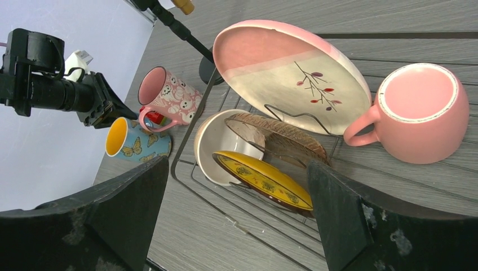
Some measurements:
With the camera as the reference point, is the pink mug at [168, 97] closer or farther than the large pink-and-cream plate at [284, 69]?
Farther.
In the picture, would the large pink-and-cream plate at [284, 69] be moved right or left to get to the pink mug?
Left.
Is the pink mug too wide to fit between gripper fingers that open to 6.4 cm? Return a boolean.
True
